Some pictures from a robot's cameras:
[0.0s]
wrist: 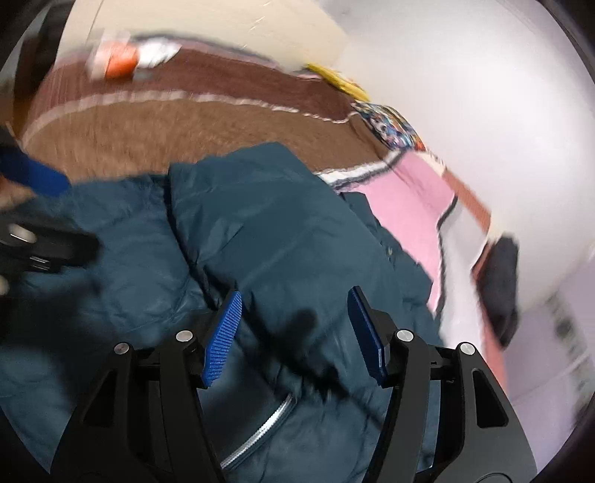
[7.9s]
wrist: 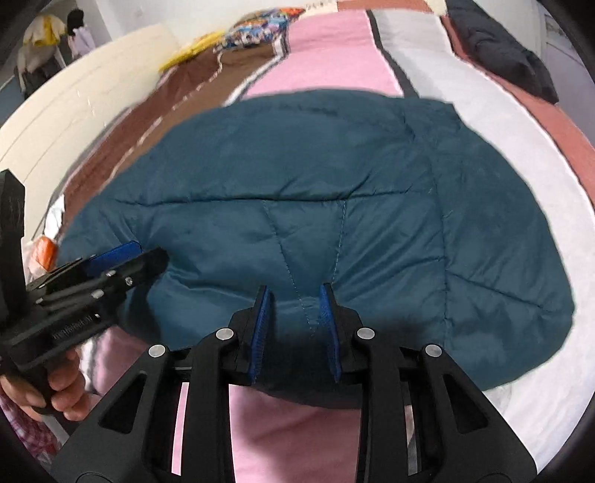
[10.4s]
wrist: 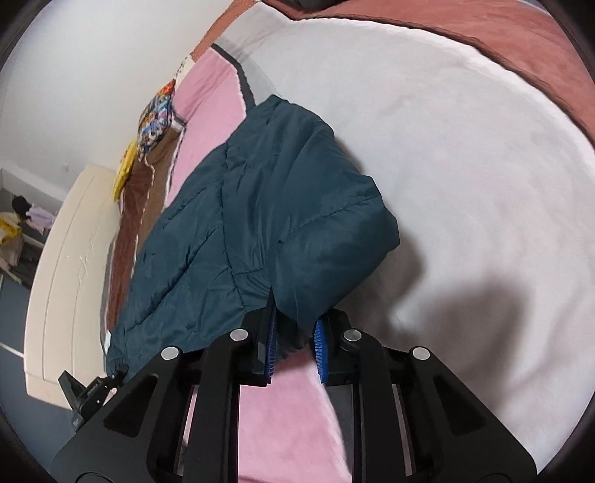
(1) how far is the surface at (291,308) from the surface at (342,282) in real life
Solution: 2.4 centimeters
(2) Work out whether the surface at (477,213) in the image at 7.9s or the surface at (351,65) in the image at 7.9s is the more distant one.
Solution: the surface at (351,65) in the image at 7.9s
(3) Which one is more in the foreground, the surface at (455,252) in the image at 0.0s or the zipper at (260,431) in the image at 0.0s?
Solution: the zipper at (260,431) in the image at 0.0s
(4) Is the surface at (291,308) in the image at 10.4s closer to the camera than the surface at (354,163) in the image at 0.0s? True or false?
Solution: true
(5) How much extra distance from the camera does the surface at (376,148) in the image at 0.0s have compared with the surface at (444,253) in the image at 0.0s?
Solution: 28.9 centimeters
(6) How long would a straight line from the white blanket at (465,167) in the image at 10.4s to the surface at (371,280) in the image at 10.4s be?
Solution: 10.5 centimeters
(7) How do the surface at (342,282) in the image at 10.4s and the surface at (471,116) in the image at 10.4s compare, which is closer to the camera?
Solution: the surface at (342,282) in the image at 10.4s
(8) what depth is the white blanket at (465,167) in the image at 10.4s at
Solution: 12.0 centimeters
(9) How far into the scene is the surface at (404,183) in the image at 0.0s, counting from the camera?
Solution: 99.8 centimeters
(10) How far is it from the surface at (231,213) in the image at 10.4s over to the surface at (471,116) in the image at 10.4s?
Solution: 22.1 centimeters
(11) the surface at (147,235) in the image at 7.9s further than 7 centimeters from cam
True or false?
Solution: true
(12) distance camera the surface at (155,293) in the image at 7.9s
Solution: 14.0 centimeters
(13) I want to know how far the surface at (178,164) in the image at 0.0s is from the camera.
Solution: 21.4 centimeters
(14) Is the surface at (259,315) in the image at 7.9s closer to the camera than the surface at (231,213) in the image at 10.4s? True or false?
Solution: true
